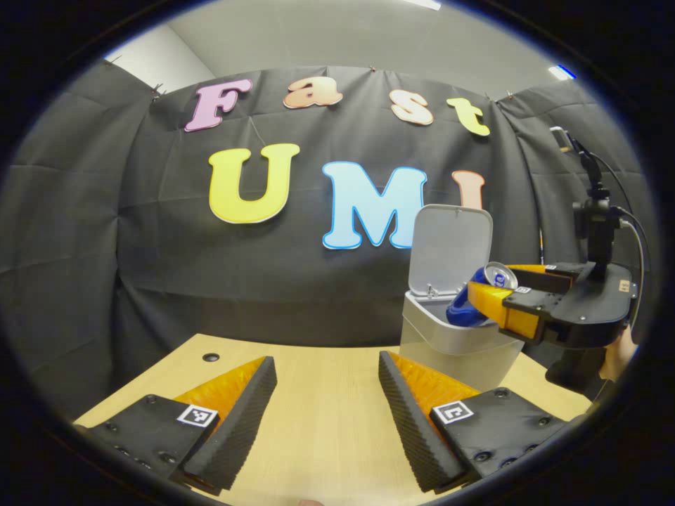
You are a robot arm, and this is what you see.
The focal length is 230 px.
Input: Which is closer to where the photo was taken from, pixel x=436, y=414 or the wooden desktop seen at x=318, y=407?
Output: pixel x=436, y=414
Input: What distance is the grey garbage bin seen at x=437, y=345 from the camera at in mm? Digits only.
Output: 288
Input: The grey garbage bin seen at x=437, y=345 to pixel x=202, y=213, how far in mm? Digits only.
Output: 880
